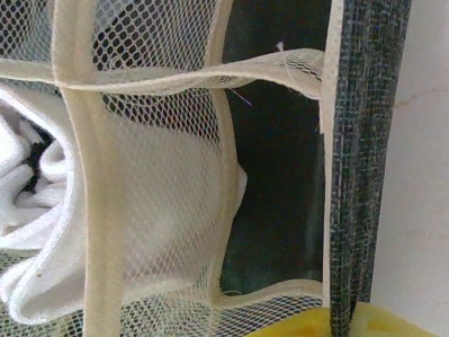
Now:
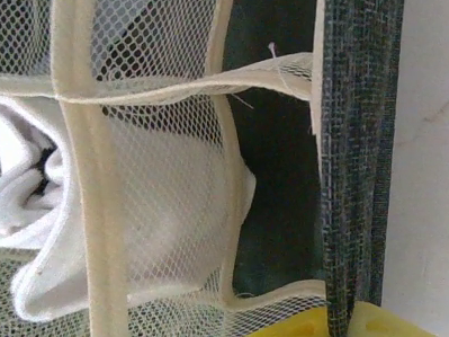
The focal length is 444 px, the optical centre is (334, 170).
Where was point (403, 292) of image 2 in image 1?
[447, 245]
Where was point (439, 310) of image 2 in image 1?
out of view
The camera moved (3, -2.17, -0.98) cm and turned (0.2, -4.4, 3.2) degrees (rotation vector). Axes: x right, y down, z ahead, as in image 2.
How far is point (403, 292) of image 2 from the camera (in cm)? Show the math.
Match in image 1: (447, 245)
Lens distortion: small
Without the rotation = (447, 245) rotated by (-0.2, 4.4, -3.2) degrees = (488, 241)
Disparity in x = 488 - 403 = 85 px
Pixels from centre = 488 - 334 = 154 px
Depth = (focal length * move right - pixels from centre * move ahead) / disparity = (444 * 3 - 154 * (-0.98)) / 85 = (1332 - (-150.92)) / 85 = 1482.92 / 85 = 17.4 cm
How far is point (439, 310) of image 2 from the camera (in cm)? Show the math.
Match in image 1: out of view, so can't triangulate
Depth by eye ~ 17.0 cm
